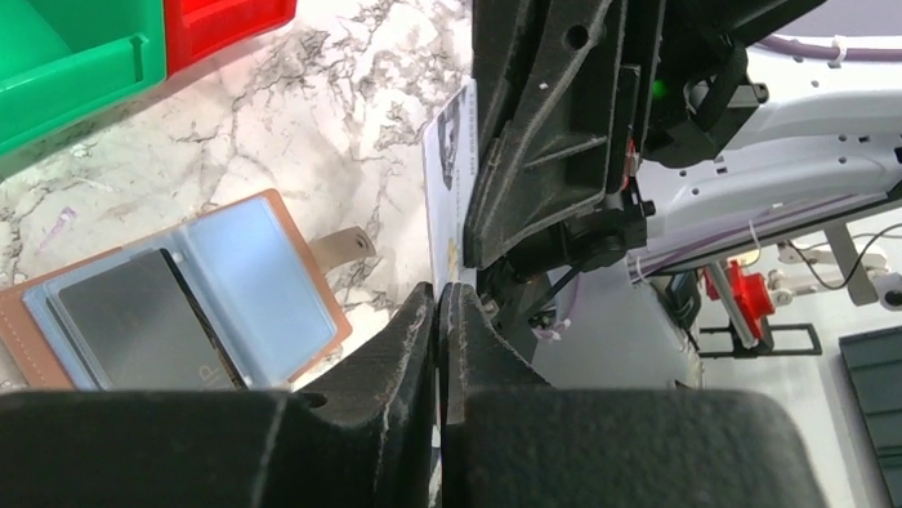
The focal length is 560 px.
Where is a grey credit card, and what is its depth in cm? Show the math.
Position in the image: (142, 334)
Edges: (92, 371), (199, 310)
Size in the image = √((199 - 92)² + (371 - 310)²) = 123 px
True size ≈ 5.2 cm
Depth = focal length × true size / size in the image = 560 × 5.2 / 123 = 23.7 cm
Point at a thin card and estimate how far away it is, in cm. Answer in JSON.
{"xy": [449, 146], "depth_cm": 15.5}
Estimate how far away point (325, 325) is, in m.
0.335
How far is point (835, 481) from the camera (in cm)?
216.6
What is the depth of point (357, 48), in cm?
47.2
